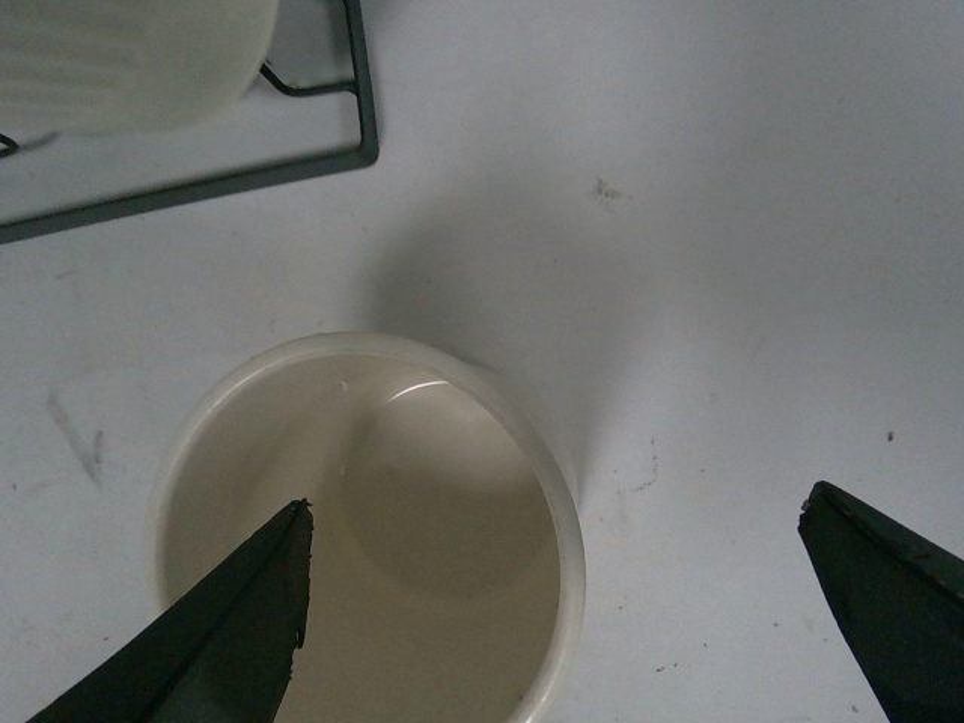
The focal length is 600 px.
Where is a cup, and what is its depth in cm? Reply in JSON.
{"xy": [449, 564], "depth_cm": 20.4}
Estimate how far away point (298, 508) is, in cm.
9.7
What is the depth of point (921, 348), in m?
0.180
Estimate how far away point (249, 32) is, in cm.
14.0
